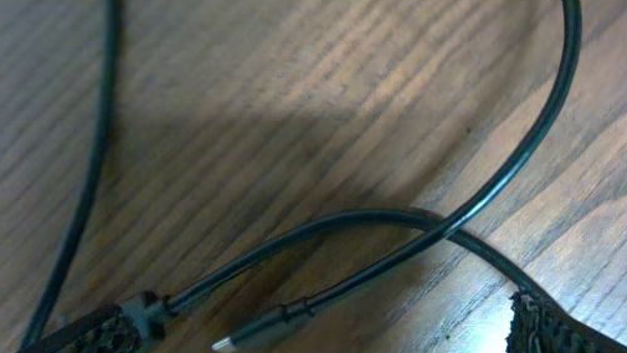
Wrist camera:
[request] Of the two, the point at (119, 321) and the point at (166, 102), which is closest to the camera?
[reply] The point at (119, 321)
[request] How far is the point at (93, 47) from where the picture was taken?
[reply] ~13.5 cm
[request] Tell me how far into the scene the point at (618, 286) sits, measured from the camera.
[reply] ~12.3 cm
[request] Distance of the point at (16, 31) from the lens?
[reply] ~13.6 cm
